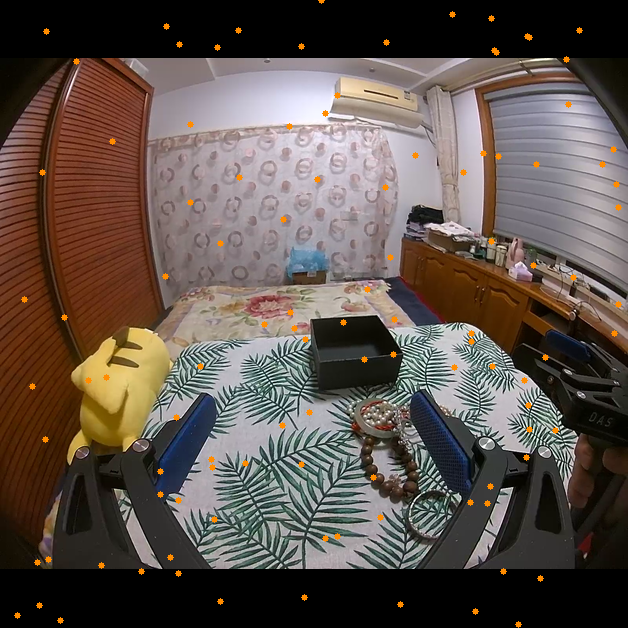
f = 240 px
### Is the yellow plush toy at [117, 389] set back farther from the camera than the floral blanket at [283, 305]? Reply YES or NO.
NO

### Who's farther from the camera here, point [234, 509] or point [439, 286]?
Of the two, point [234, 509] and point [439, 286], the farther is point [439, 286].

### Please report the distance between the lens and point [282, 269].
The z-distance from the camera to point [282, 269] is 2.2 m.

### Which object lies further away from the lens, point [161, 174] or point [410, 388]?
Between point [161, 174] and point [410, 388], the more distant from the lens is point [161, 174].

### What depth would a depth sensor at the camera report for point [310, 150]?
Point [310, 150] sits 1.7 m from the camera.

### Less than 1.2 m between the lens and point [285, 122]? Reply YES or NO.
NO

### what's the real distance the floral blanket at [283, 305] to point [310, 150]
The real-world distance between the floral blanket at [283, 305] and point [310, 150] is approximately 1.5 m.

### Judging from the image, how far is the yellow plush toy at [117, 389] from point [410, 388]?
Straight-line distance, the yellow plush toy at [117, 389] to point [410, 388]: 0.6 m.

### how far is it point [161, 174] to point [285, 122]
The actual distance between point [161, 174] and point [285, 122] is close to 1.2 m.

